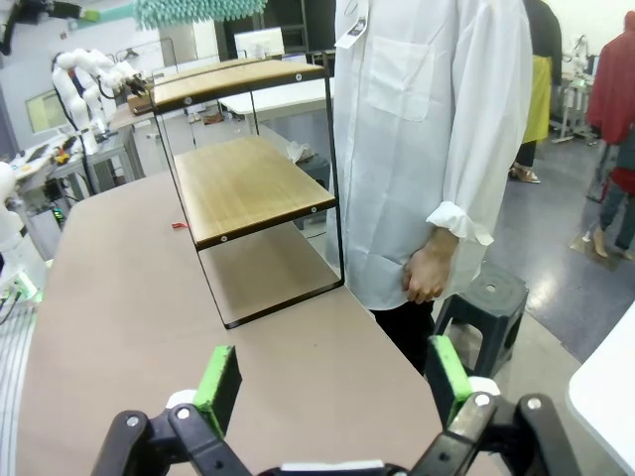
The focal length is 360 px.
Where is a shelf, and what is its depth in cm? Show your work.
Position in the image: (244, 183)
Endpoints: (182, 204), (297, 166)
Size in pixels = √((297 - 182)² + (204 - 166)²) = 121 px
Real size ≈ 20.0 cm
Distance = focal length × real size / size in pixels = 360 × 20.0 / 121 = 59.5 cm
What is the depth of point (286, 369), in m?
0.460
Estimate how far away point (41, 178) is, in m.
1.912
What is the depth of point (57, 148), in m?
2.174
